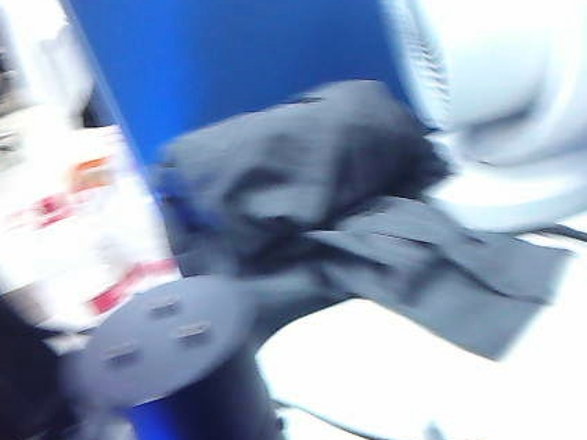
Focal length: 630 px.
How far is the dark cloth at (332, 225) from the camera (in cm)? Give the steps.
Real span ≈ 25.5 cm
Endpoints: (220, 122), (465, 348)
Span in the image = √((465 - 220)² + (348 - 122)²) = 333 px
Depth = focal length × real span / span in the image = 630 × 25.5 / 333 = 48.2 cm
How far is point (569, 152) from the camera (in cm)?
57.1
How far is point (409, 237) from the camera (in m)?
0.466
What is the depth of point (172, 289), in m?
0.227
